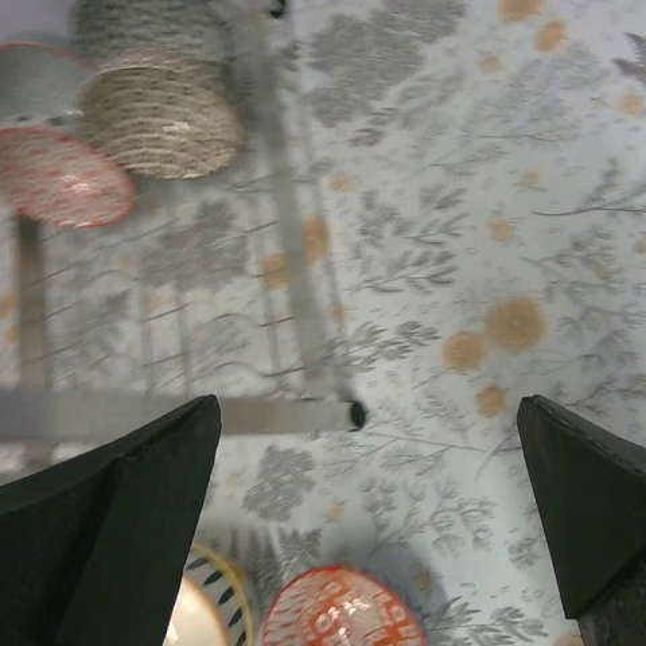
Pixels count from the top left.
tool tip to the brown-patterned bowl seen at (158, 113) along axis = 0.294 metres
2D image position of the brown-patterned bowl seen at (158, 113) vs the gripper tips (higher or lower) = Higher
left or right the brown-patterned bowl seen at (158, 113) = Left
